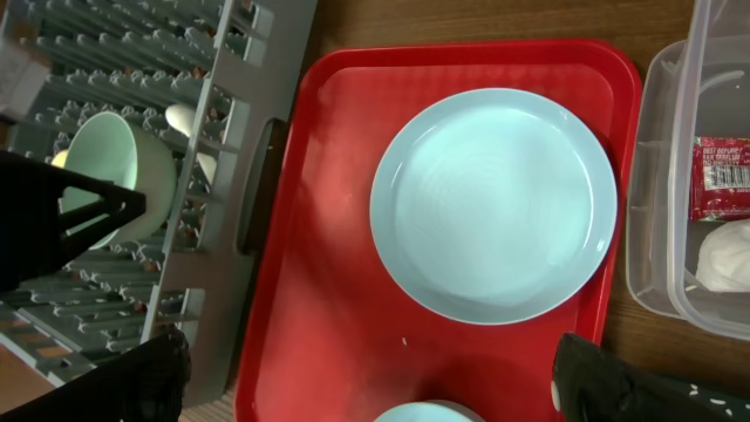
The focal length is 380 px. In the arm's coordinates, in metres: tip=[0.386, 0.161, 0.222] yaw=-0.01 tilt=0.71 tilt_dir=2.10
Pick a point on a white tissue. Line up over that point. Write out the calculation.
White tissue: at (722, 274)
Spot straight below the gripper: (488, 299)
Gap right in the picture: about 0.135 m
Gap up in the picture: about 0.019 m
Picture right, in the arm's axes = (cos(yaw), sin(yaw)) = (cos(-0.01), sin(-0.01)) = (1.000, -0.010)
Picture up, in the arm's axes = (-sin(yaw), cos(yaw)) = (0.010, 1.000)
Move = gap right * picture right + gap up * picture up = 0.135 * (1.000, -0.010) + 0.019 * (0.010, 1.000) = (0.135, 0.018) m
Target = tip + move = (0.386, 0.161) + (0.135, 0.018) = (0.521, 0.179) m
Distance to move = sqrt(0.135^2 + 0.018^2) = 0.136 m
Lined up before the move (within 0.02 m)? 0.136 >= 0.02, so no
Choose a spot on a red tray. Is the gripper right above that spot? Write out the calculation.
Red tray: at (353, 353)
Spot straight below the gripper: (488, 299)
Gap right in the picture: about -0.121 m
Gap up in the picture: about -0.053 m
Picture right, in the arm's axes = (cos(yaw), sin(yaw)) = (cos(-0.01), sin(-0.01)) = (1.000, -0.010)
Picture up, in the arm's axes = (-sin(yaw), cos(yaw)) = (0.010, 1.000)
Move = gap right * picture right + gap up * picture up = -0.121 * (1.000, -0.010) + (-0.053) * (0.010, 1.000) = (-0.122, -0.052) m
Target = tip + move = (0.386, 0.161) + (-0.122, -0.052) = (0.264, 0.109) m
Distance to move = sqrt((-0.122)^2 + (-0.052)^2) = 0.133 m
Lined up (within 0.02 m)? 0.133 >= 0.02, so no
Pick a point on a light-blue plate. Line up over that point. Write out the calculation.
Light-blue plate: at (493, 199)
Spot straight below the gripper: (488, 299)
Gap right in the picture: about 0.006 m
Gap up in the picture: about 0.078 m
Picture right, in the arm's axes = (cos(yaw), sin(yaw)) = (cos(-0.01), sin(-0.01)) = (1.000, -0.010)
Picture up, in the arm's axes = (-sin(yaw), cos(yaw)) = (0.010, 1.000)
Move = gap right * picture right + gap up * picture up = 0.006 * (1.000, -0.010) + 0.078 * (0.010, 1.000) = (0.007, 0.078) m
Target = tip + move = (0.386, 0.161) + (0.007, 0.078) = (0.393, 0.239) m
Distance to move = sqrt(0.007^2 + 0.078^2) = 0.078 m
Lined up before the move (within 0.02 m)? 0.078 >= 0.02, so no
